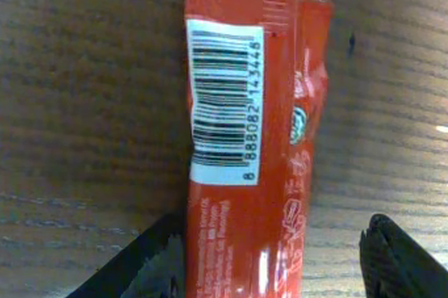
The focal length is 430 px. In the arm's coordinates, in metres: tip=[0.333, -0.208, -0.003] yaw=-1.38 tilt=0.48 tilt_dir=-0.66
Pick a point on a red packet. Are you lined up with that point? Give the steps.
Red packet: at (246, 152)
Spot straight below the gripper: (265, 237)
Gap right in the picture ≈ -0.006 m
Gap up in the picture ≈ 0.022 m
Picture right, in the arm's axes = (cos(yaw), sin(yaw)) = (cos(-1.38), sin(-1.38)) = (0.190, -0.982)
Picture up, in the arm's axes = (-sin(yaw), cos(yaw)) = (0.982, 0.190)
Move = gap right · picture right + gap up · picture up = -0.006 · (0.190, -0.982) + 0.022 · (0.982, 0.190) = (0.020, 0.010) m
Goal = tip + move = (0.333, -0.208) + (0.020, 0.010) = (0.353, -0.198) m
Distance to move = √(0.020² + 0.010²) = 0.022 m
Lined up (within 0.02 m)? 0.022 ≥ 0.02, so no
